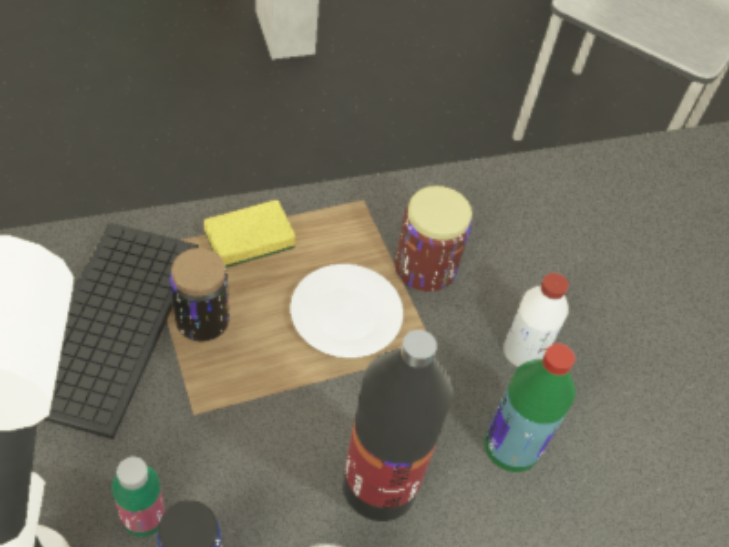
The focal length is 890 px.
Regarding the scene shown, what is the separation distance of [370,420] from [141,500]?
26.0cm

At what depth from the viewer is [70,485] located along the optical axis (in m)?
1.00

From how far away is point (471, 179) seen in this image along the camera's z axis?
4.445ft

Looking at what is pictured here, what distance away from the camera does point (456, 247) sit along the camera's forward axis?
3.764 ft

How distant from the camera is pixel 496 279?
1.25 m

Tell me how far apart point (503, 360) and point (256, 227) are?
37.9 centimetres

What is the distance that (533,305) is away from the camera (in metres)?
1.08

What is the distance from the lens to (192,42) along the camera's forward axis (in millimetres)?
2735

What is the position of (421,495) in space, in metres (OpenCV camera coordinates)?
(0.067, 0.259, 1.043)

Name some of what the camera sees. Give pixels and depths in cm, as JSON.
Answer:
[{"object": "bottle", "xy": [396, 427], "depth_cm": 83.5}, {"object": "plate", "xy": [347, 310], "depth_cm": 118.3}, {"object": "keyboard", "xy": [113, 327], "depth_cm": 111.6}]

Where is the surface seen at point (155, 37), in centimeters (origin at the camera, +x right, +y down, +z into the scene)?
(-64.4, -72.9, 273.5)

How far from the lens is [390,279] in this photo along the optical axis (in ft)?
4.02

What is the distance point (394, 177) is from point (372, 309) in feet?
0.81

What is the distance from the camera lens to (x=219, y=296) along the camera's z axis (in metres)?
1.07
